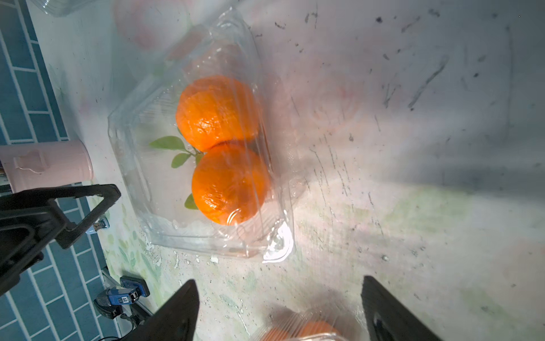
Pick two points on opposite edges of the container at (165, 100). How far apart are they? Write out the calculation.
Real span ≈ 25.2 cm
Edges: (162, 58), (258, 259)
Span in the image = sqrt((258 - 162)^2 + (259 - 58)^2) = 223 px
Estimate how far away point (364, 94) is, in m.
0.130
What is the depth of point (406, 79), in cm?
11.7
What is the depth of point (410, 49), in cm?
11.3
